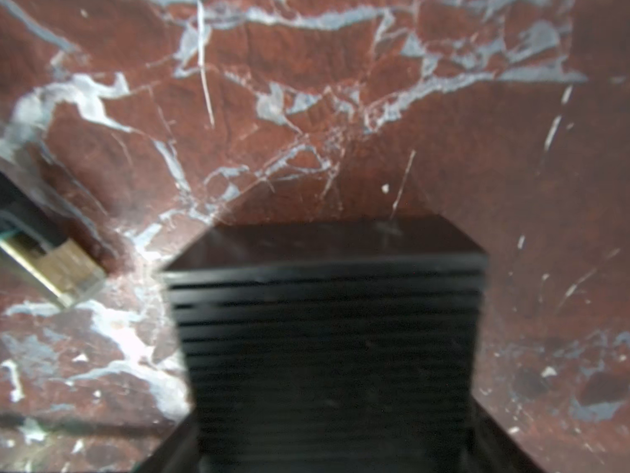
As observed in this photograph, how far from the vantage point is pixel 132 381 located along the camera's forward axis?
0.102m

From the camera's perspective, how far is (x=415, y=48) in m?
0.068

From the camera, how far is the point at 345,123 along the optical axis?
74 millimetres

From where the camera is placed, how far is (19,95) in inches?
3.06

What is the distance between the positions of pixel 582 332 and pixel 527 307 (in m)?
0.021

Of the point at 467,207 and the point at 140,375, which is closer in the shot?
the point at 467,207

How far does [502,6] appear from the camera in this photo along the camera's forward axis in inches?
2.51

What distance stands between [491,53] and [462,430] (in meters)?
0.087

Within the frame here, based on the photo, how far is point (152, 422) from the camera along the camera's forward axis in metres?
0.106

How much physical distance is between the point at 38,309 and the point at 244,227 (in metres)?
0.073

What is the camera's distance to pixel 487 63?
67 mm

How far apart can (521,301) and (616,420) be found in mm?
62

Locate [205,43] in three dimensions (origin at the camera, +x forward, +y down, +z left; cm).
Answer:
(7.1, -4.4, 2.7)

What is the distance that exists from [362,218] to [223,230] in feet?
0.128

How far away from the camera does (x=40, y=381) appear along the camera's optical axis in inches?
4.10

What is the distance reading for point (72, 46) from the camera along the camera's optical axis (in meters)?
0.073

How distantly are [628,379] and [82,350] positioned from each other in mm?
184

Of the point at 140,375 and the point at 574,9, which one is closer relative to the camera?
the point at 574,9

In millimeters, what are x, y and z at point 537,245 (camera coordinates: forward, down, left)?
(79, 3, -66)

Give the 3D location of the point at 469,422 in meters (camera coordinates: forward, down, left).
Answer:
(0.069, 0.044, -0.039)
